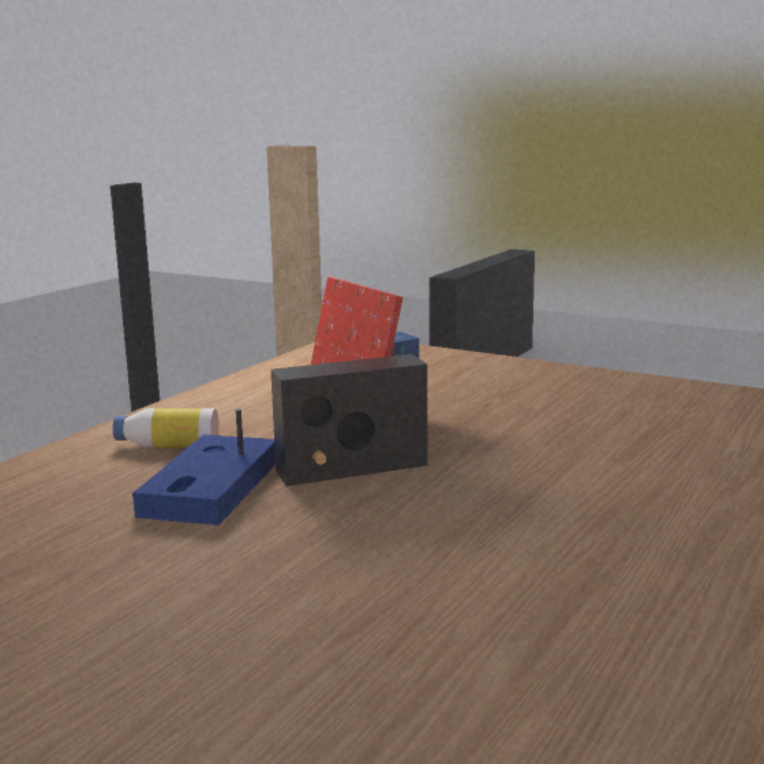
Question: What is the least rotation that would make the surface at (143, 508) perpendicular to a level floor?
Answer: 0 degrees

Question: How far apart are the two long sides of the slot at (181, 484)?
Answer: 2.1 cm

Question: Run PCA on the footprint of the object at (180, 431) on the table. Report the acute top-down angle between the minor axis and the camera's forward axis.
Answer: 2 degrees

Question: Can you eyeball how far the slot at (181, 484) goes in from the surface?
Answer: 1.0 cm

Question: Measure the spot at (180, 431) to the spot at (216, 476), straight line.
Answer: 16.3 cm

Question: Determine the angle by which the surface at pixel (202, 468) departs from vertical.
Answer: 90 degrees

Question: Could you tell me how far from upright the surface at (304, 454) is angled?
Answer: 0 degrees

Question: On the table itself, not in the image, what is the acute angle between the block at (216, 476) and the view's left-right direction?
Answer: 77 degrees

